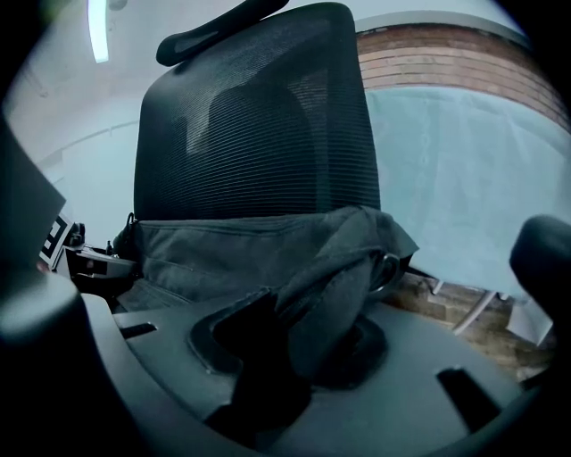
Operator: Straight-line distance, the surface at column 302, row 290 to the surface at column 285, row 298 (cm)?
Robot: 1.3 cm
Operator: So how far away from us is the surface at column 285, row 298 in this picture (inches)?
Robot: 3.3 in
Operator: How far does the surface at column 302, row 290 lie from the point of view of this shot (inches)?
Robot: 3.3 in
